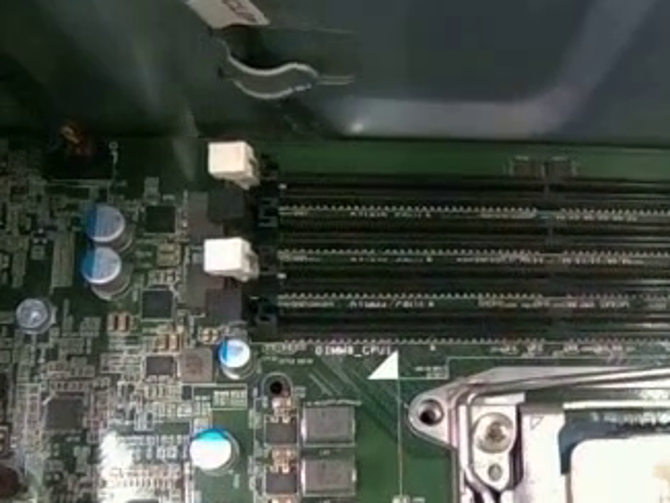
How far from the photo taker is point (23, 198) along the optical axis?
0.621 ft

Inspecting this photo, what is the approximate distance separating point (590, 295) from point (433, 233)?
0.126ft

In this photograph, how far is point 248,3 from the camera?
15.4 centimetres

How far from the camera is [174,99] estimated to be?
0.597 feet

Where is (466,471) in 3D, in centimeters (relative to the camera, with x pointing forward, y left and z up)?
(16.6, -2.8, -4.6)

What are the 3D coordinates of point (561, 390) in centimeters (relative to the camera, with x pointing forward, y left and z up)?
(17.2, -5.0, -3.0)

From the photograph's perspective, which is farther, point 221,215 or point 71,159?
point 71,159

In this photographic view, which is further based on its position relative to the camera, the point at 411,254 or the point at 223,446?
the point at 411,254

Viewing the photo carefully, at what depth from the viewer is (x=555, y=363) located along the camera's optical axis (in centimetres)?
17.6

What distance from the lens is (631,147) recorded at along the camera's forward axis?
19.3 centimetres

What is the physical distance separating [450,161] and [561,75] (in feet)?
0.106

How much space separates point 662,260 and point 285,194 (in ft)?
0.287

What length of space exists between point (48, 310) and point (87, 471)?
0.115 feet

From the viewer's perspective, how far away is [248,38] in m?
0.164

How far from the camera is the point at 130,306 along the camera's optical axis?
0.181 meters

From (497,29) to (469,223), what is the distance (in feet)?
0.145

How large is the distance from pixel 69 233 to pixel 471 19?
97 mm

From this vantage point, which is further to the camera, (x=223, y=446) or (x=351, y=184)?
(x=351, y=184)

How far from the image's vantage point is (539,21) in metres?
0.157

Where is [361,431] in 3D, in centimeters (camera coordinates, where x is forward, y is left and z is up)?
(17.3, -0.6, -3.9)

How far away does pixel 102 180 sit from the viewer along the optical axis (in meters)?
0.190
